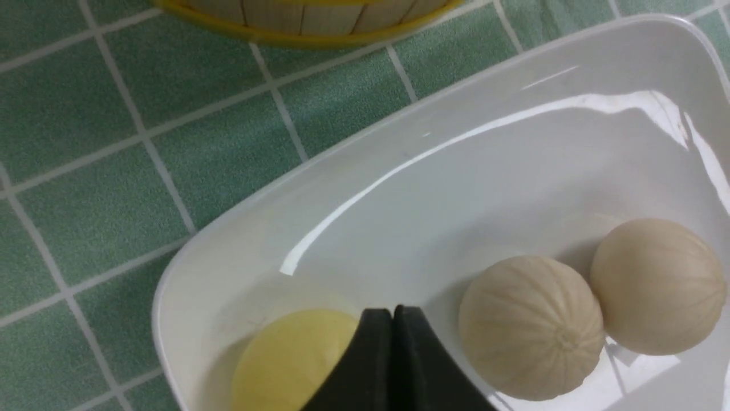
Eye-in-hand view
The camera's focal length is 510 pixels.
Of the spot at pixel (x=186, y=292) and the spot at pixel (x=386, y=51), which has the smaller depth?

The spot at pixel (x=186, y=292).

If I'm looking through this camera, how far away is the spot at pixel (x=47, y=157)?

About 18.2 centimetres from the camera.

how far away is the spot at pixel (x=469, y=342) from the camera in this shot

I'd say 18.5 centimetres.

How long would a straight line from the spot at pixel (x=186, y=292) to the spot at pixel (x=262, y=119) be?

They're about 6.9 centimetres apart.

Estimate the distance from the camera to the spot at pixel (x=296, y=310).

I'd estimate 19.0 centimetres.

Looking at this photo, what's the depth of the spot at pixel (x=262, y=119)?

Maybe 19.4 centimetres.

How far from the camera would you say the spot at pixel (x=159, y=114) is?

It's roughly 18.7 centimetres from the lens.

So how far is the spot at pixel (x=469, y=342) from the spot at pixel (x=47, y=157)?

~16.3 centimetres

